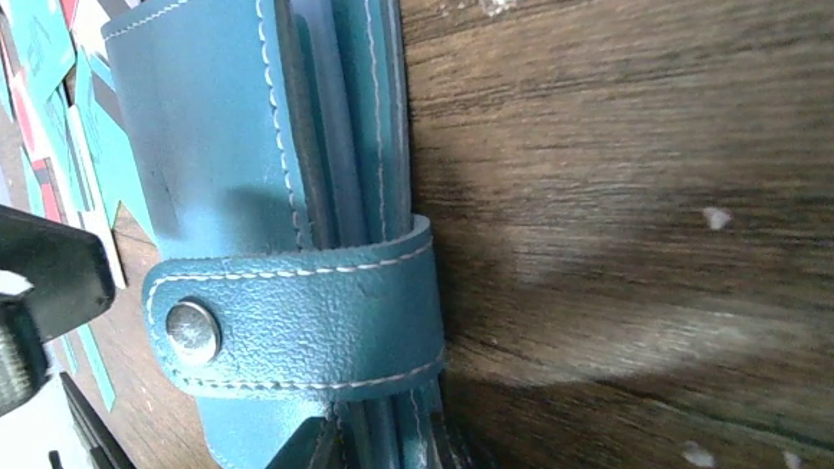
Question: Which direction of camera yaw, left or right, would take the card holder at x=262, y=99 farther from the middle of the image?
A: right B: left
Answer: A

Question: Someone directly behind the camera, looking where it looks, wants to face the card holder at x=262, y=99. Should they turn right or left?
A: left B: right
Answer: A

